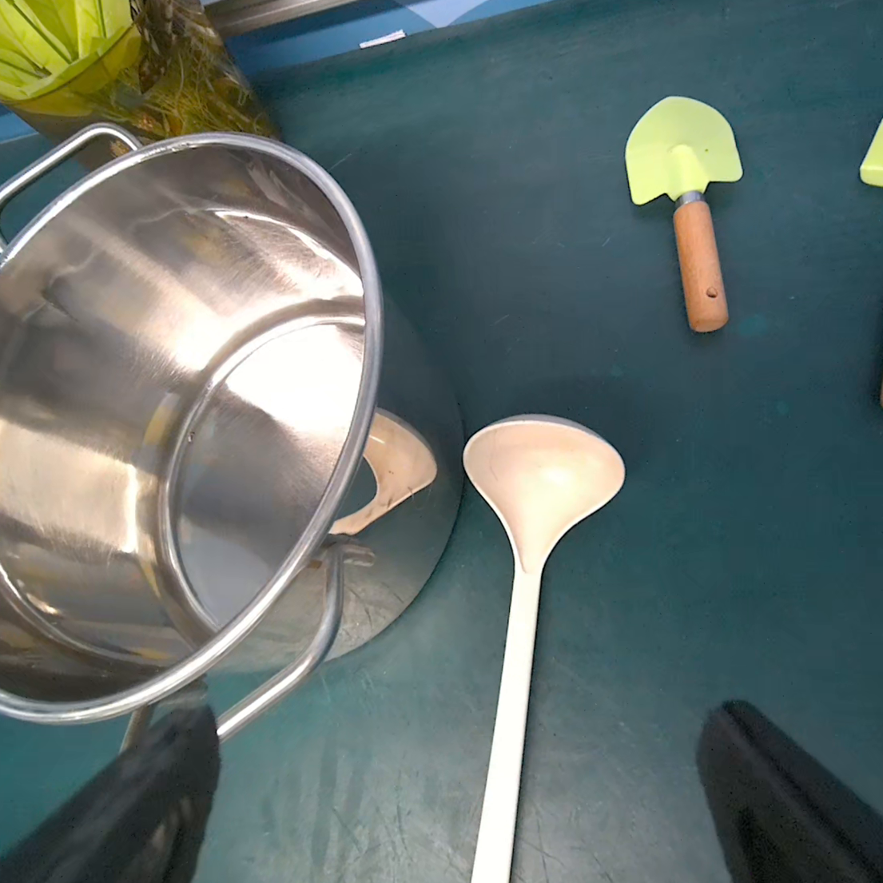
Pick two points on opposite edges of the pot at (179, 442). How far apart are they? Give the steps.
Physical size: about 25.2 cm
Edges: (166, 694), (205, 134)
Apparent size = sqrt((205 - 166)^2 + (694 - 134)^2) = 561 px
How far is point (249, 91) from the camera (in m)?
0.47
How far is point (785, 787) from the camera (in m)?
0.07
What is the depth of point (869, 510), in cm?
29.9
